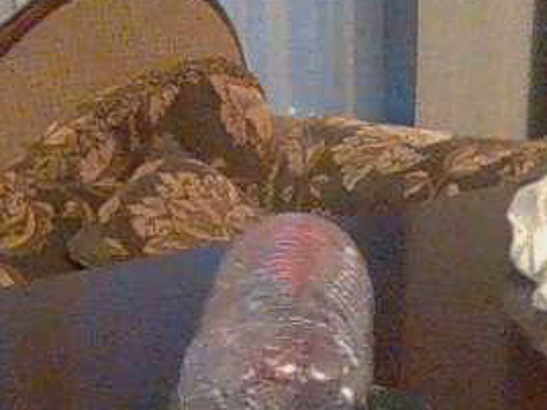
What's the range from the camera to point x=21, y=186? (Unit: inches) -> roughly 58.0 in
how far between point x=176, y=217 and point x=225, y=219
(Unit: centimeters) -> roughly 9.6 cm
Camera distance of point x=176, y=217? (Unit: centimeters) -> roughly 148.3 cm
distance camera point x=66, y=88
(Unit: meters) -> roughly 1.690 m
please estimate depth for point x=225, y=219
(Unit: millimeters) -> roughly 1520 mm
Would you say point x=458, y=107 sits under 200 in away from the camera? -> yes
